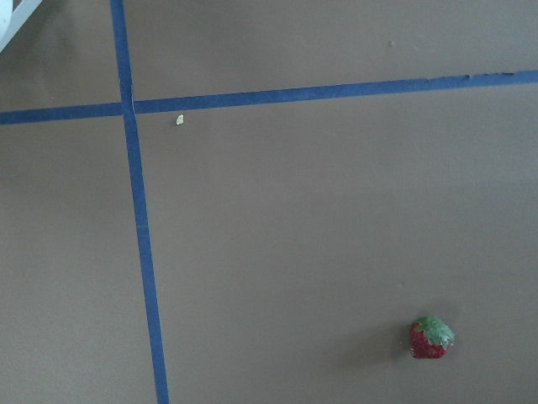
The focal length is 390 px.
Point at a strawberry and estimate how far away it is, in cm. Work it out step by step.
Location: (432, 337)
Endpoints: (410, 337), (453, 337)
Apparent size = 453 - 410 = 43 px
Actual size ≈ 3.2 cm
Distance from the camera = focal length · actual size / apparent size = 390 · 3.2 / 43 = 29.0 cm
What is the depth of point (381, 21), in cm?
29.7
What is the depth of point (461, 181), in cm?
31.3
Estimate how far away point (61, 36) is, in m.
0.292
